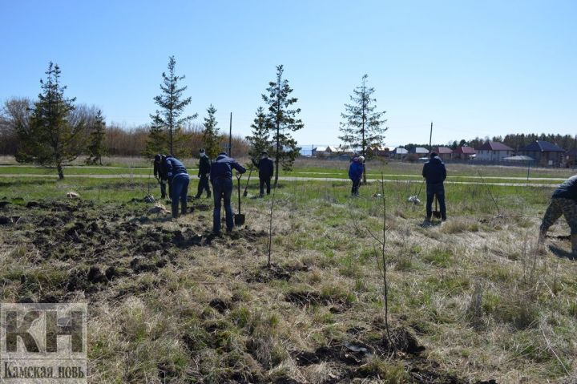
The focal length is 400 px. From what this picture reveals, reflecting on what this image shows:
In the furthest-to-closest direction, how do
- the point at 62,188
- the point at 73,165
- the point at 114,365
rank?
the point at 73,165
the point at 62,188
the point at 114,365

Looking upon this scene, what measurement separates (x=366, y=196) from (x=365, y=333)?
11.6 meters

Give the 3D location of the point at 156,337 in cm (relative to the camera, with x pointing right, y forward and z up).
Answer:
(-121, 369, -133)

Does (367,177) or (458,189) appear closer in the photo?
(458,189)

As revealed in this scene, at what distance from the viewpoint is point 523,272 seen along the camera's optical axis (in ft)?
17.9

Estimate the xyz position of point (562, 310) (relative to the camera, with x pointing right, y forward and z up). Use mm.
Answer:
(3046, 4488, -1320)

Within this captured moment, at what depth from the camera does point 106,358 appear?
332 cm

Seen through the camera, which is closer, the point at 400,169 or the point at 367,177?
the point at 367,177

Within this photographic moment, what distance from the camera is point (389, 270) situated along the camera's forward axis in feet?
19.3

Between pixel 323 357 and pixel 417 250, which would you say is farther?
pixel 417 250

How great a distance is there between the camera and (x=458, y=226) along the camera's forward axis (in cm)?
903

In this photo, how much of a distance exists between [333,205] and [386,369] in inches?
364

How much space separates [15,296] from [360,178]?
42.2 feet

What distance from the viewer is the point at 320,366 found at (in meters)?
3.37

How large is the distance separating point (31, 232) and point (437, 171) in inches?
359

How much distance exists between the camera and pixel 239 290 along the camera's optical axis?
4887 mm

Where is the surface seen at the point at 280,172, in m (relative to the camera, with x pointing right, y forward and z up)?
(-0.60, 31.83, 1.52)

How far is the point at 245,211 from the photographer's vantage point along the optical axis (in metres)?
11.2

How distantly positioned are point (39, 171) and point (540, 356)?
102ft

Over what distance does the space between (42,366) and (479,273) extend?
5.32 metres

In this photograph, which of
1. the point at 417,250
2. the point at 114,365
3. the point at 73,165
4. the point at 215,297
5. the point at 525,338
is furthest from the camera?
the point at 73,165

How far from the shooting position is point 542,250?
7109mm

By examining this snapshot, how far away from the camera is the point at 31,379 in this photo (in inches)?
118
